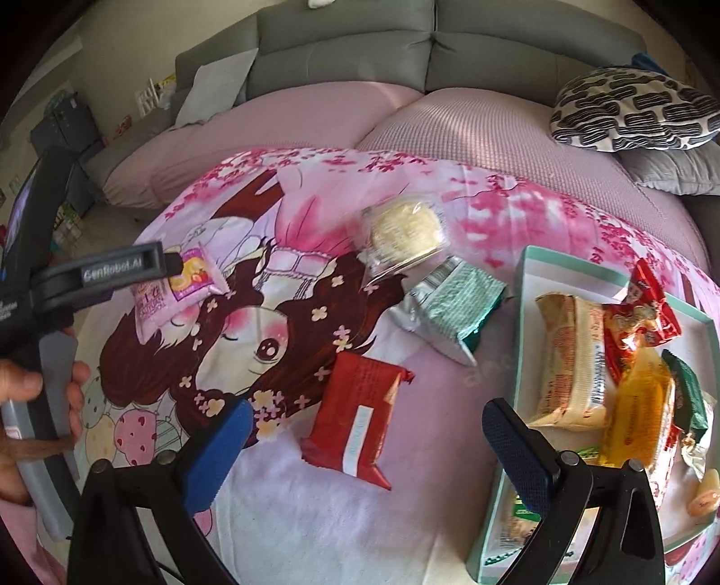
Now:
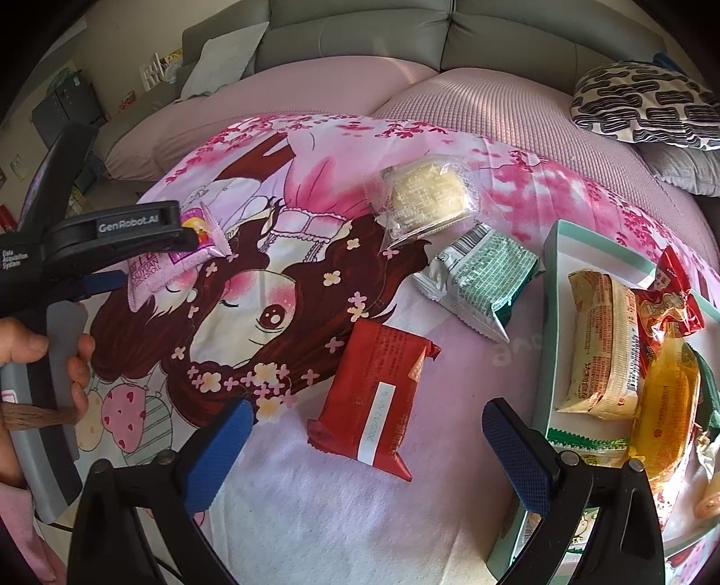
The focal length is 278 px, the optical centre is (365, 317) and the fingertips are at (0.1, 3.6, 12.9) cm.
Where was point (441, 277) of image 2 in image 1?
[415, 310]
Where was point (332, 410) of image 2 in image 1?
[319, 430]
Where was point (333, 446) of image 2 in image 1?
[322, 460]
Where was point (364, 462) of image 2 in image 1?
[349, 474]
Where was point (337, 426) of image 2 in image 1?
[324, 443]
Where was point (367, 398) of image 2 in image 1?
[349, 419]
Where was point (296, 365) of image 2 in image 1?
[290, 392]
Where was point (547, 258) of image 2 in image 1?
[517, 283]
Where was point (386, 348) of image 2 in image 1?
[364, 376]
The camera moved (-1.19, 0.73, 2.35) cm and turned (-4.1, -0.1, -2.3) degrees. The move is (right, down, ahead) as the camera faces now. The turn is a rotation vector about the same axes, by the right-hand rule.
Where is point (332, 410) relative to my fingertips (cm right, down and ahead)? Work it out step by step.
Match in image 1: (319, 430)
Lens distortion: too large to triangulate
Depth by eye ~ 12.7 cm
Right of the camera ~ -1.6 cm
Down from the camera ~ 4.4 cm
Offset = (right, down, depth) - fingertips = (-1.6, 4.4, 12.7) - (0.1, 3.6, 12.9) = (-1.7, 0.8, -0.2) cm
Would closing now pinch that exact spot? yes
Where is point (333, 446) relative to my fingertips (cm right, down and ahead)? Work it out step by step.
Match in image 1: (322, 460)
Lens distortion: too large to triangulate
Depth by eye ~ 12.9 cm
Right of the camera ~ -1.6 cm
Down from the camera ~ 6.5 cm
Offset = (right, down, depth) - fingertips = (-1.6, 6.5, 12.9) - (0.1, 3.6, 12.9) = (-1.7, 2.9, 0.0) cm
Would closing now pinch that exact spot? no
